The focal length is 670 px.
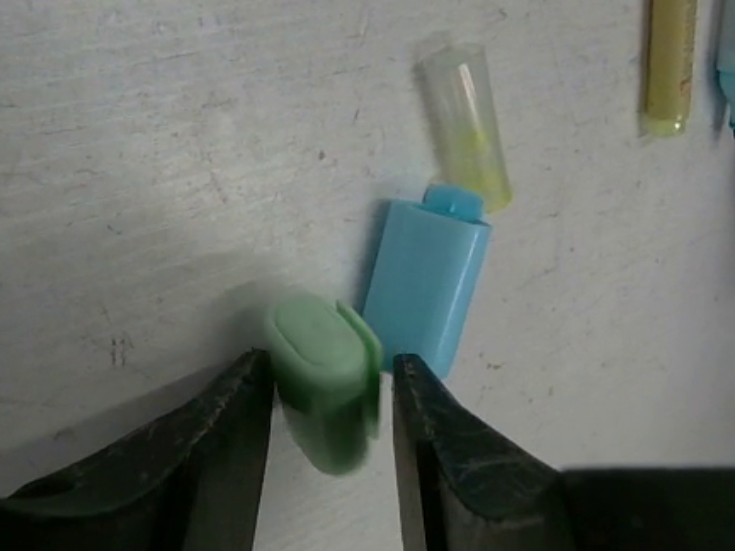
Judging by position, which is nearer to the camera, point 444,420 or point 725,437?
point 444,420

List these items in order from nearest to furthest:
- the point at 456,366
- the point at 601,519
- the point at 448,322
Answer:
1. the point at 601,519
2. the point at 448,322
3. the point at 456,366

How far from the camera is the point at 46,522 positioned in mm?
48

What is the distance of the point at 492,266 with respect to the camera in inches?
7.31

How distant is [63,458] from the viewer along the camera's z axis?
0.429 ft

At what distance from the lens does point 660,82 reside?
0.19 m

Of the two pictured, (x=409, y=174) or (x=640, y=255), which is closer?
(x=409, y=174)

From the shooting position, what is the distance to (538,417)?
0.732ft

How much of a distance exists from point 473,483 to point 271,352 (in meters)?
0.08

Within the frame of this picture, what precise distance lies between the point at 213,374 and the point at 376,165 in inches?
2.33

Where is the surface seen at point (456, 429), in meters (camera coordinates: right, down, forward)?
(0.013, 0.022, 0.097)

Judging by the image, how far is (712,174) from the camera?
235 millimetres

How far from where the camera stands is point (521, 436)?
0.724ft

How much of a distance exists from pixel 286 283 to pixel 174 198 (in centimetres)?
3.3

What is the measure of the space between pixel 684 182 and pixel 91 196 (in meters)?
0.19

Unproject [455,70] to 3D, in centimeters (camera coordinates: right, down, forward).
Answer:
(2.0, -4.6, 15.2)

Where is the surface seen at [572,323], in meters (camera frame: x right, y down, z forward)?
(0.066, 0.016, 0.217)

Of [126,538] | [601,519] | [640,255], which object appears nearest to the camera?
[601,519]

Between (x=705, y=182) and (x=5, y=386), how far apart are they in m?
0.22

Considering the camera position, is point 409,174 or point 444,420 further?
point 409,174

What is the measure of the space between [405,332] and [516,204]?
0.178 feet

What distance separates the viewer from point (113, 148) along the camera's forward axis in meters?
0.12

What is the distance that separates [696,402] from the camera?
290 mm
